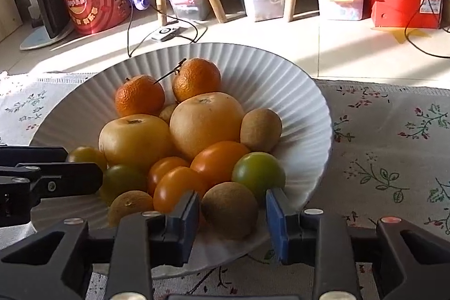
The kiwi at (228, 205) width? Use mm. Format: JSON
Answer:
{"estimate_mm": 27}
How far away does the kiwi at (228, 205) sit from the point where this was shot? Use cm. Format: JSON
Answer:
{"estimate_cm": 15.5}
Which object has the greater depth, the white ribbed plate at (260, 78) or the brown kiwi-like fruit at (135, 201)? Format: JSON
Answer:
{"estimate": "white ribbed plate"}
